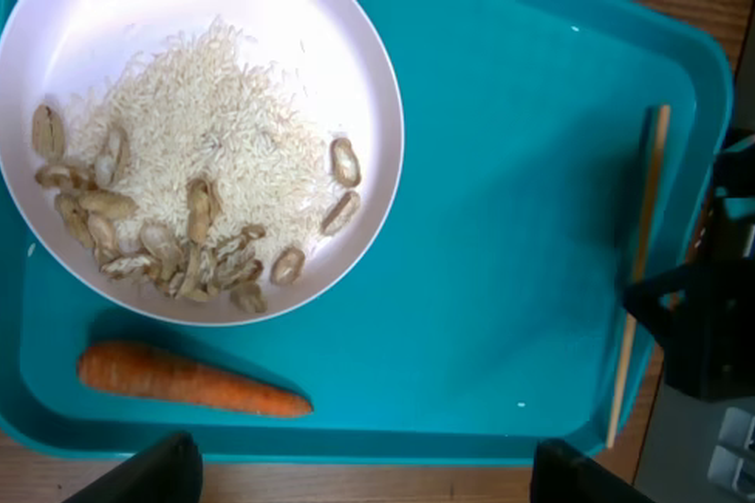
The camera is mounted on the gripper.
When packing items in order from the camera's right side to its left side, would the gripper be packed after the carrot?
no
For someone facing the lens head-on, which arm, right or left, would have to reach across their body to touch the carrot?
left
